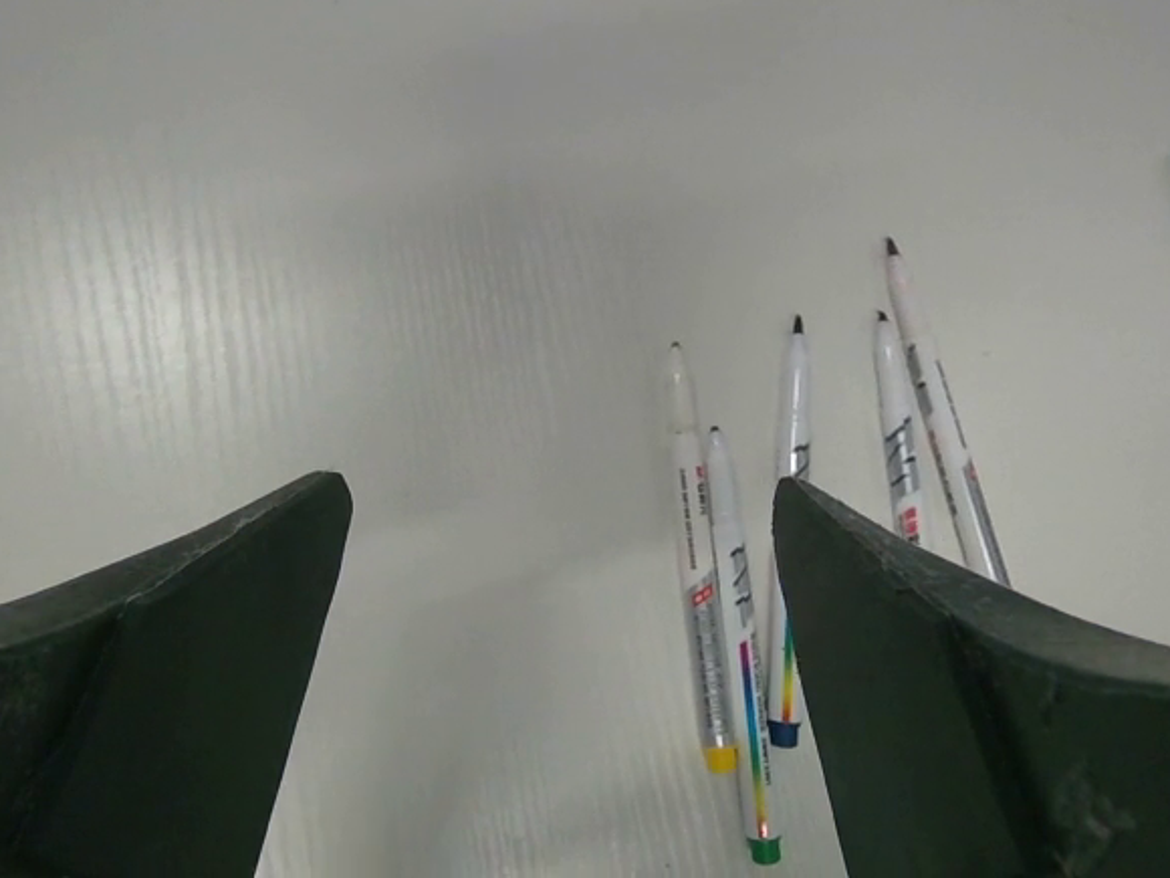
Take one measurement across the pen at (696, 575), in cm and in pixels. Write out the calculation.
True size: about 13.0 cm
Opposite edges: (672, 344), (718, 771)
Size in pixels = sqrt((718 - 672)^2 + (771 - 344)^2) = 429 px
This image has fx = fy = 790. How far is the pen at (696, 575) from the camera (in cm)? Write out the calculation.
Depth = focal length * true size / size in pixels = 790 * 13.0 / 429 = 23.9 cm
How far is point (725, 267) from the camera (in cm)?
26.1
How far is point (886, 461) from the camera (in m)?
0.261
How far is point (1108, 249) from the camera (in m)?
0.291
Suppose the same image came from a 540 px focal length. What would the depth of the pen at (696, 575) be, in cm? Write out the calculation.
Depth = focal length * true size / size in pixels = 540 * 13.0 / 429 = 16.4 cm
